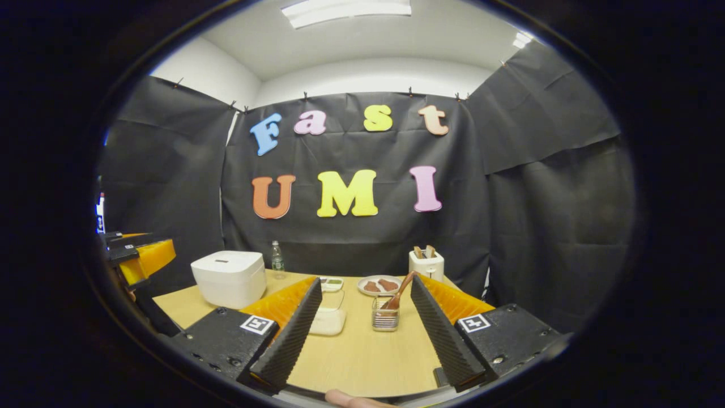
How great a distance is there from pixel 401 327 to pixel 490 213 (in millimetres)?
952

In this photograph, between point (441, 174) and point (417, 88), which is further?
point (417, 88)

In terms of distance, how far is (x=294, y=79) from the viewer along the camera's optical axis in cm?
145.9

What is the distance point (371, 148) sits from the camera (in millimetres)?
1096

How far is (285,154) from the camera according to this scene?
1.084 m

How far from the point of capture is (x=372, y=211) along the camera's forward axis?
104.1 centimetres

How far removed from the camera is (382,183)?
1.060 m

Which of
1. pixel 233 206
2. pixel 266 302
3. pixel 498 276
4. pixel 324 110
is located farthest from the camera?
pixel 324 110

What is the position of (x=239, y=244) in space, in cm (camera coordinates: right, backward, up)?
(-80.1, -94.6, -27.2)

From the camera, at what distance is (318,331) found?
371 mm

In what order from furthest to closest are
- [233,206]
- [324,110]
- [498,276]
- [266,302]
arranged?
[324,110] → [233,206] → [498,276] → [266,302]

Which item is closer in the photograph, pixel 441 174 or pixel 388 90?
pixel 441 174

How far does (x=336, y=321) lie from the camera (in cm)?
43.2

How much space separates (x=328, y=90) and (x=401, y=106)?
2.023 ft

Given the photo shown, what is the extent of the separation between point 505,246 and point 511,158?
57.4 cm

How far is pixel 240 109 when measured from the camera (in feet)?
3.327

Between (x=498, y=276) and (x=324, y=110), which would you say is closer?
(x=498, y=276)

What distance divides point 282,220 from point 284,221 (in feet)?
0.036

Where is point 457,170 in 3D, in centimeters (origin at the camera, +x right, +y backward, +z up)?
(60.4, -102.7, 26.4)

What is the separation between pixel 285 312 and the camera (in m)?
0.085

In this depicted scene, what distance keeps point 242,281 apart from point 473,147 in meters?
1.473

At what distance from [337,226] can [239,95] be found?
6.896 ft

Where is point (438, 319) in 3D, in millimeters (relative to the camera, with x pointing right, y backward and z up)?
(44, -80, -75)
